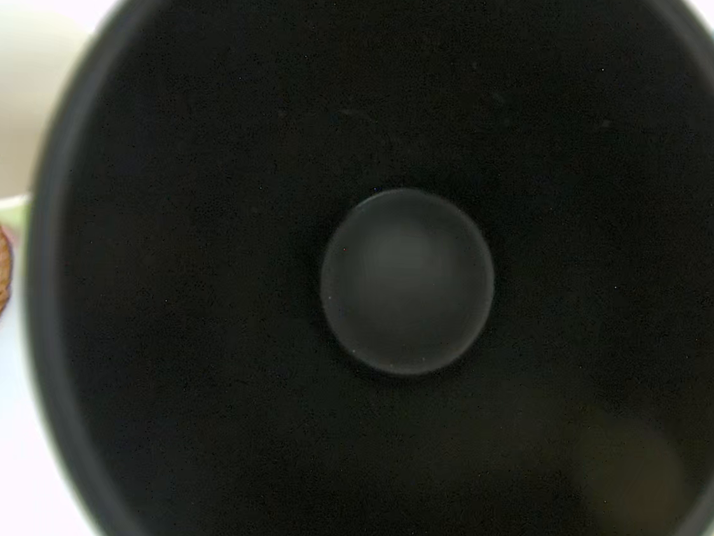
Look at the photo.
Q1. Is it the point at (45, 528) or the point at (240, 32) that's farther from the camera?
A1. the point at (45, 528)

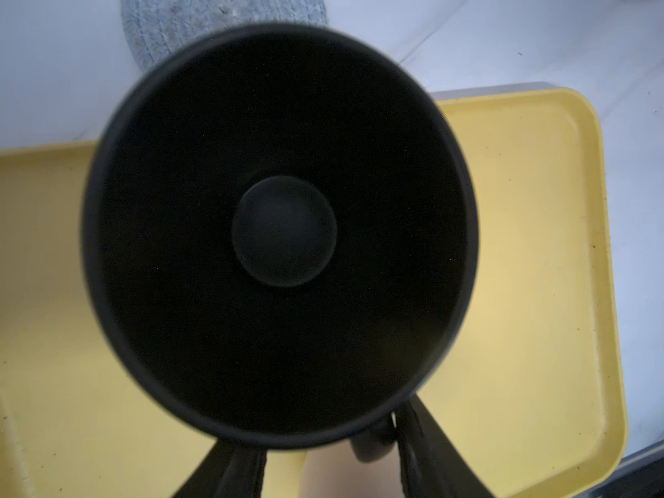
Q2. Is it the point at (642, 394) or the point at (97, 53) that's farther from the camera?
A2. the point at (642, 394)

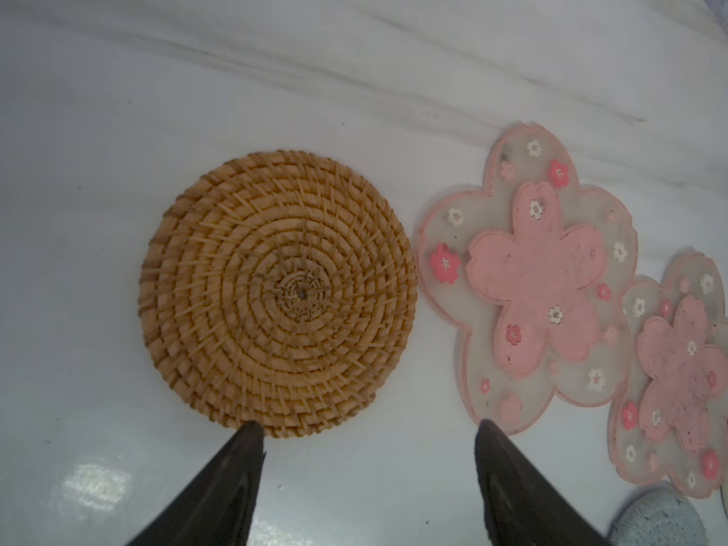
Q3. Is it the point at (336, 336) or the point at (560, 222) that's farther from the camera?
A3. the point at (560, 222)

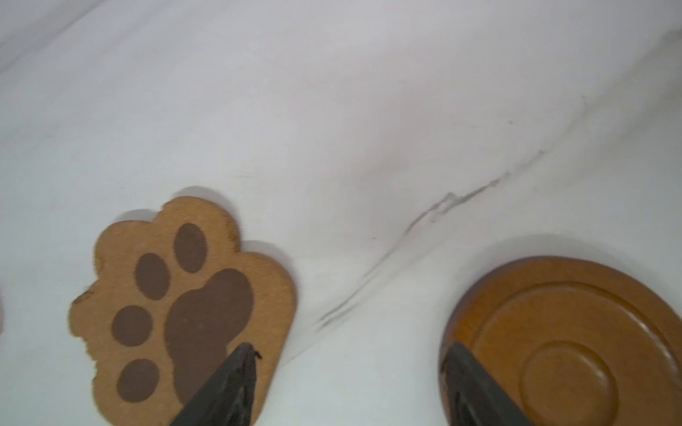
Q4. Is it the point at (32, 115) or the point at (651, 101) that's farther from the camera?
A4. the point at (32, 115)

